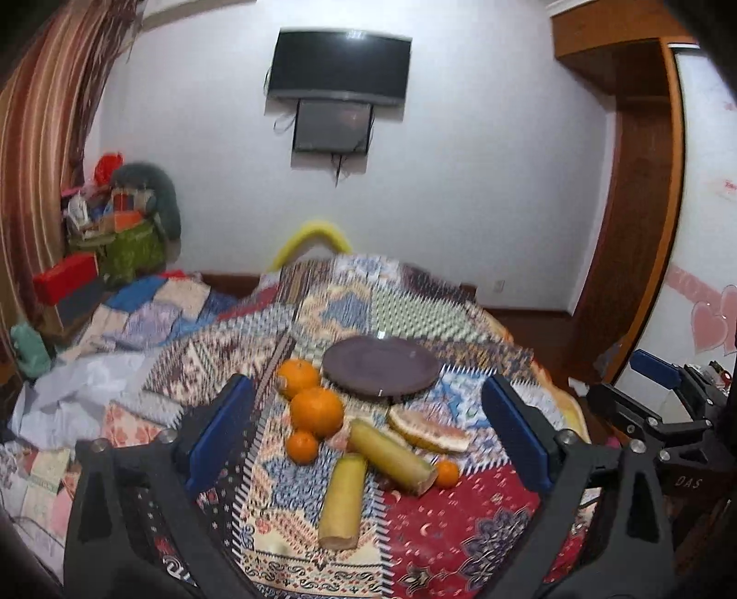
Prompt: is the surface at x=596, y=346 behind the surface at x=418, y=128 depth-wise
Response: yes

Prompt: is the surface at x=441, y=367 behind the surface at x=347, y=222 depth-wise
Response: no

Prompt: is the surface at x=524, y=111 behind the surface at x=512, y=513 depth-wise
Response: yes

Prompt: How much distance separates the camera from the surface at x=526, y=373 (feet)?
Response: 1.6 ft.

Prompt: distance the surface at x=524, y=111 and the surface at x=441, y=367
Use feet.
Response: About 5.9 ft apart.

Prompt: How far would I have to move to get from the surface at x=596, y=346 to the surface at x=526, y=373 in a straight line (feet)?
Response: Somewhere around 6.0 ft.

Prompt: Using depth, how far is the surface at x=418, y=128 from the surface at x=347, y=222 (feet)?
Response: Just about 2.2 ft.

